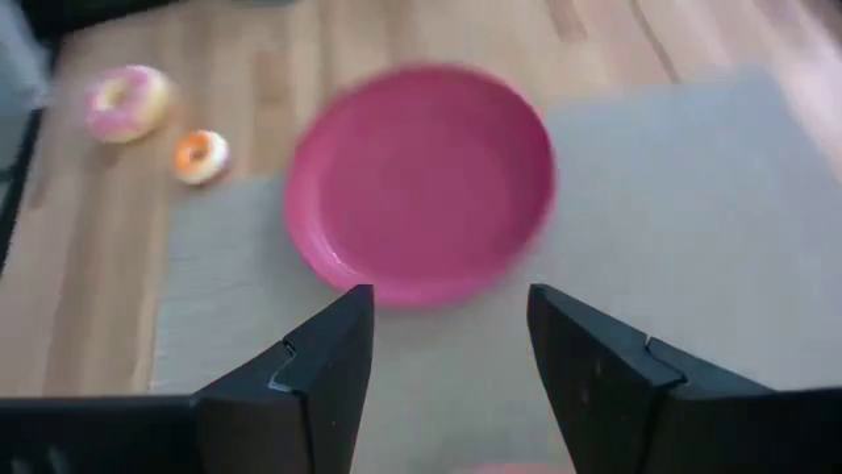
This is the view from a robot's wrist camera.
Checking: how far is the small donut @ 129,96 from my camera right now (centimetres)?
About 39.2 cm.
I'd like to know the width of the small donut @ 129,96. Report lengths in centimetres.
About 7.5 cm.
